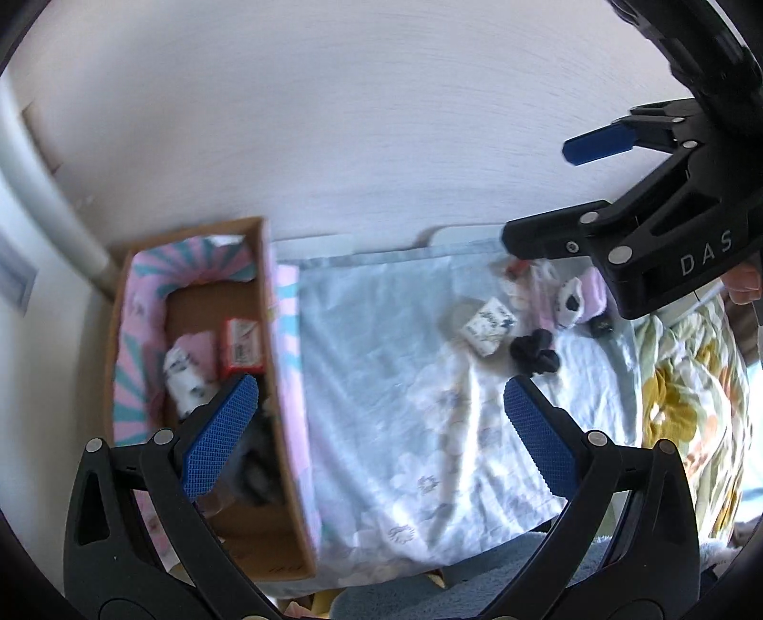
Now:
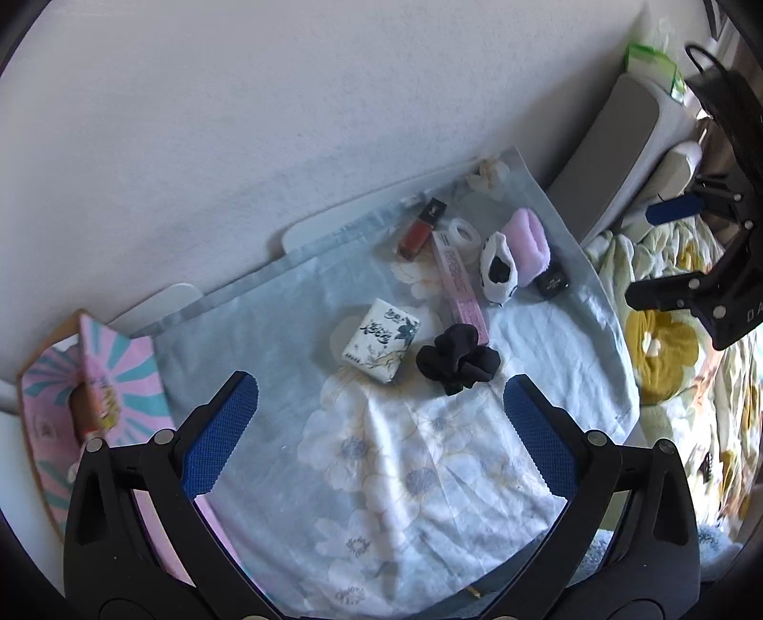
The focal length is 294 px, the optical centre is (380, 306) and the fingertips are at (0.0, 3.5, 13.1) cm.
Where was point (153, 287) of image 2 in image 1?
[324, 229]
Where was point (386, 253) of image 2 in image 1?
[497, 270]
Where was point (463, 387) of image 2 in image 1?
[535, 372]
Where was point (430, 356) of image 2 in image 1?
[521, 343]
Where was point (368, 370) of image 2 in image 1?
[479, 342]
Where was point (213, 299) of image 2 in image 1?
[363, 259]
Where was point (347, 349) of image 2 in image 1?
[468, 323]
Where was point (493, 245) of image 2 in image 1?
[571, 286]
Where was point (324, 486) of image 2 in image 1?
[420, 424]
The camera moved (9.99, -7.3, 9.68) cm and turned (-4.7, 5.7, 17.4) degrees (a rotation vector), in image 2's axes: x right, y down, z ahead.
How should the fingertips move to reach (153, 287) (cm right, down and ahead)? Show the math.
Same point in image 1: (324, 229)
Lens distortion: too large to triangulate
Estimated depth: about 21.5 cm
Right of the camera: about -21.3 cm
Down from the camera: about -1.7 cm
From the fingertips = (right, down, depth) - fingertips = (-21.3, -1.7, 21.5) - (0.0, 3.5, 13.1) = (-21.3, -5.2, 8.4) cm
Between the fingers? no
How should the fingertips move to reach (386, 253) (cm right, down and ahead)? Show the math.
Same point in image 1: (497, 270)
Lens distortion: too large to triangulate
Estimated depth: about 32.4 cm
Right of the camera = (x - centre x) * depth / focal length = (386 - 380) * 32.4 / 294 = 0.7 cm
Down from the camera = (y - centre y) * depth / focal length = (253 - 306) * 32.4 / 294 = -5.8 cm
From the fingertips = (right, down, depth) - fingertips = (0.7, -5.8, 32.4) - (0.0, 3.5, 13.1) = (0.7, -9.3, 19.3) cm
Between the fingers? no
